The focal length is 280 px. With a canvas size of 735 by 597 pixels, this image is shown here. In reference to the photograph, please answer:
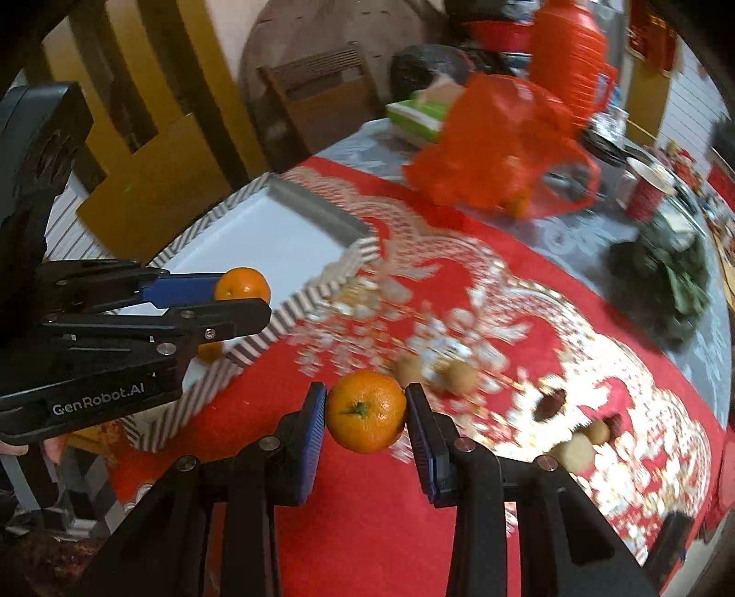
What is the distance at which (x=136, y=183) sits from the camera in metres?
0.470

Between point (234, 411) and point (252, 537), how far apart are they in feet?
0.696

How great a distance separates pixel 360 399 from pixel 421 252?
21.7cm

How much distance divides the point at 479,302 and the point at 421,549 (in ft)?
0.713

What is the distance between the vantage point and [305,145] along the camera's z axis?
0.701 m

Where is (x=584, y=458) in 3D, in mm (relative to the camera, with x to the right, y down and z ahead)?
(169, 109, 144)

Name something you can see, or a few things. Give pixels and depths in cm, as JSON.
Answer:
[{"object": "white tray", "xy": [257, 239], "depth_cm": 33.1}]

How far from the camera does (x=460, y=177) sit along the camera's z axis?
272 millimetres

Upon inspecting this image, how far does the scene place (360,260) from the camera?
0.892ft

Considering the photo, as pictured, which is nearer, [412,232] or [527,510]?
[527,510]

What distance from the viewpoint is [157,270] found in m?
0.126

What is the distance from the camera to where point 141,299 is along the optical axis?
0.115 metres

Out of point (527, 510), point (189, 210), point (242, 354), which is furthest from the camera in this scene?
point (189, 210)

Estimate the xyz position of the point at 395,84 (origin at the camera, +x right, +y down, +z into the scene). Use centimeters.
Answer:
(10.9, -76.3, 69.1)

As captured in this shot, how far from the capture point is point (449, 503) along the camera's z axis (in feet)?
0.200

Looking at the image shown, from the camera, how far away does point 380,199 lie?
13.26 inches

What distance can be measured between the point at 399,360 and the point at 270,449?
0.152m

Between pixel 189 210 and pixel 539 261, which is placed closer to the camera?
pixel 539 261
